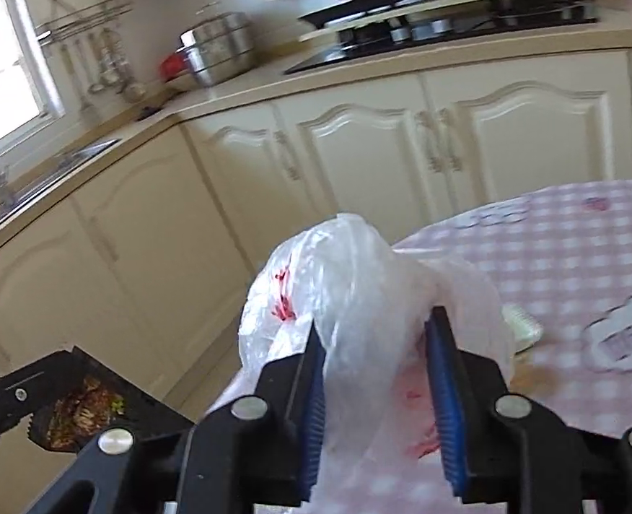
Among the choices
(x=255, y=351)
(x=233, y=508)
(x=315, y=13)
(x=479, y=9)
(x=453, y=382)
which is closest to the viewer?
(x=233, y=508)

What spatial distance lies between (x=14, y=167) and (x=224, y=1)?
1081mm

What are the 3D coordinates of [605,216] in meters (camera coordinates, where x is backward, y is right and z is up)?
(-0.330, 0.253, 0.030)

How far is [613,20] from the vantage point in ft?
1.961

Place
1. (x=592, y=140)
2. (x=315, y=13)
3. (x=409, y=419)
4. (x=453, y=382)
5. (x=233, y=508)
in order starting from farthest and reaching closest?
(x=315, y=13), (x=592, y=140), (x=409, y=419), (x=453, y=382), (x=233, y=508)

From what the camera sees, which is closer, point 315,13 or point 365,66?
point 365,66

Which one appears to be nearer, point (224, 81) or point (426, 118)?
point (426, 118)

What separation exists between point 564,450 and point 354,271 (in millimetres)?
68

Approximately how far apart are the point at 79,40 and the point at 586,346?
1.948 metres

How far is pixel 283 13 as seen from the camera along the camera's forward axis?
1511mm

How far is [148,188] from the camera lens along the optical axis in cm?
125.4

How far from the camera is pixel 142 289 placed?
1266mm

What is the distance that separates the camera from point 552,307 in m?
0.286

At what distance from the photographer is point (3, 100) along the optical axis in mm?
1436

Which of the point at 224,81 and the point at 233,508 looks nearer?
the point at 233,508

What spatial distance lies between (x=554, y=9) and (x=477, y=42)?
0.914 feet

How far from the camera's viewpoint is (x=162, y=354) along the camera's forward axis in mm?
1332

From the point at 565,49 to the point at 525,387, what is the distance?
64.8cm

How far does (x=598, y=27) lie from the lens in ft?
1.901

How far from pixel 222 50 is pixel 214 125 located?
43.6cm

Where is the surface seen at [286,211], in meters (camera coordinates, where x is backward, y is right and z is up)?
(-1.304, -0.089, 0.133)

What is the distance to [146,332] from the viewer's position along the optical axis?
1287 millimetres

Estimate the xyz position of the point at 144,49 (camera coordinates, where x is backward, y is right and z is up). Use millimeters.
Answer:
(-1726, -795, 892)
